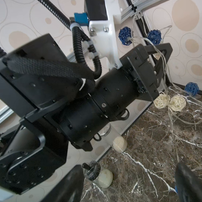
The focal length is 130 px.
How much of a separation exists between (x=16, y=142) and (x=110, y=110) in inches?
4.41

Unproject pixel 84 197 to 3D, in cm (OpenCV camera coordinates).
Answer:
(-6.1, 39.0, 57.4)

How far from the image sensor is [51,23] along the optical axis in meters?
0.493

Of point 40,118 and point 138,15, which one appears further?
point 138,15

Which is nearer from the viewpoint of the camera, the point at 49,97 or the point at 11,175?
the point at 49,97

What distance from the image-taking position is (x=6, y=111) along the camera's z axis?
1.712 feet

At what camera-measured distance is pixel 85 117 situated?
159 millimetres

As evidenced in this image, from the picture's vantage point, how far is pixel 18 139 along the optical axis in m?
0.176

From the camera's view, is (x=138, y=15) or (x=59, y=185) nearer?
(x=59, y=185)

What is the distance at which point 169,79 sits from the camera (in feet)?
2.246

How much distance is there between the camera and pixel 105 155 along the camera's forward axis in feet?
2.116

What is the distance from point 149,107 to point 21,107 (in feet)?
2.013

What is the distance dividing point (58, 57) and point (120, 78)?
0.075 m

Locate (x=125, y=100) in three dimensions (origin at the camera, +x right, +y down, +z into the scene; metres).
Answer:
(0.034, -0.001, 0.167)

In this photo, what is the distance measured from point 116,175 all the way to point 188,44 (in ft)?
1.924

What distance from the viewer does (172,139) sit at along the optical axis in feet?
1.504

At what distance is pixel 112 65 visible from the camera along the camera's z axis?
18.1 cm

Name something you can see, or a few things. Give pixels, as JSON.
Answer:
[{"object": "glass jar", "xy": [100, 176]}]
